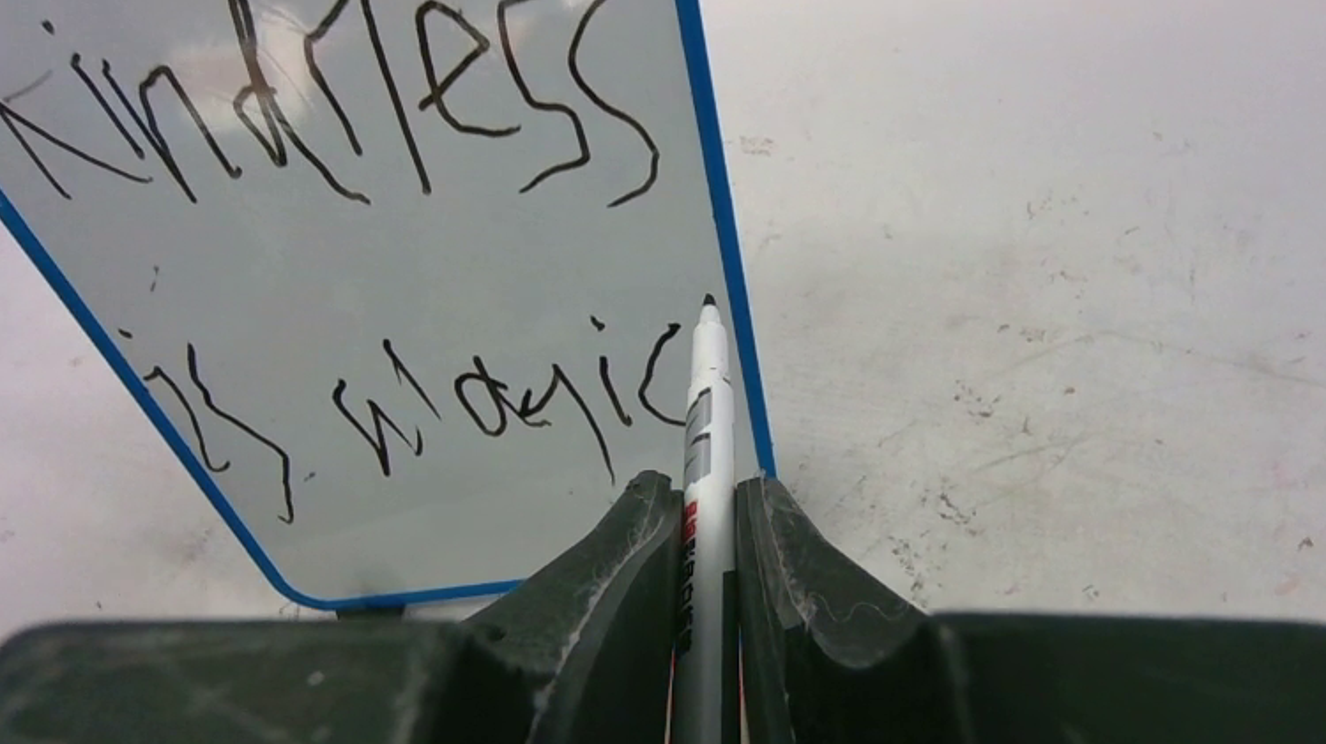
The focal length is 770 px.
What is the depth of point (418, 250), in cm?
22.9
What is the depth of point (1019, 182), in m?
0.437
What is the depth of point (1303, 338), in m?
0.350
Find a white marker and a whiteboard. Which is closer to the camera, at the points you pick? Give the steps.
White marker: at (704, 683), depth ≈ 10.4 cm
Whiteboard: at (356, 188), depth ≈ 21.8 cm
Depths: 10.4 < 21.8
Closer: white marker
